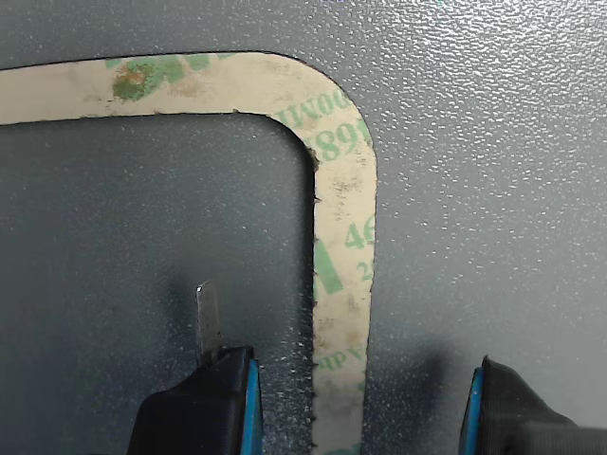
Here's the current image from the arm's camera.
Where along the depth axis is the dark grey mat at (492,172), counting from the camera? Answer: 11.5 cm
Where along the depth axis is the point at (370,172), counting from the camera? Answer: 11.1 cm
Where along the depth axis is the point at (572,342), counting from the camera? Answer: 12.9 cm
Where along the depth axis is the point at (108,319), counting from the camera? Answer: 12.5 cm
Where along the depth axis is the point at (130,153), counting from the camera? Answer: 11.2 cm
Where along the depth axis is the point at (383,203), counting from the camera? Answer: 11.7 cm
